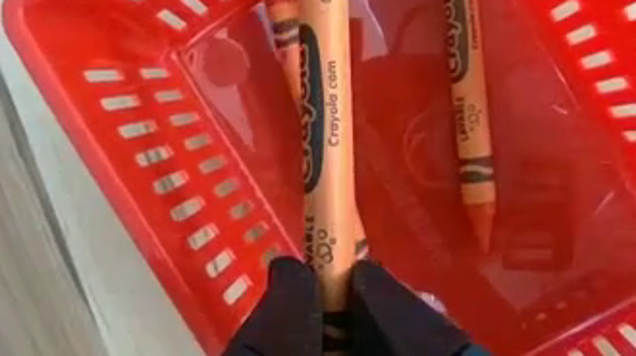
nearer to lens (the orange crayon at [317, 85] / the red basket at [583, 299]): The orange crayon.
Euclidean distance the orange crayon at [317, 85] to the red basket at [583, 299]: 10.8 cm.
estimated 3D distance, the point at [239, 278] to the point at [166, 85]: 5.6 cm.
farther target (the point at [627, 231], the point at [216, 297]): The point at [627, 231].
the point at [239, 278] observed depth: 14.0 cm.
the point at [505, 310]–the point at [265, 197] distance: 7.3 cm.
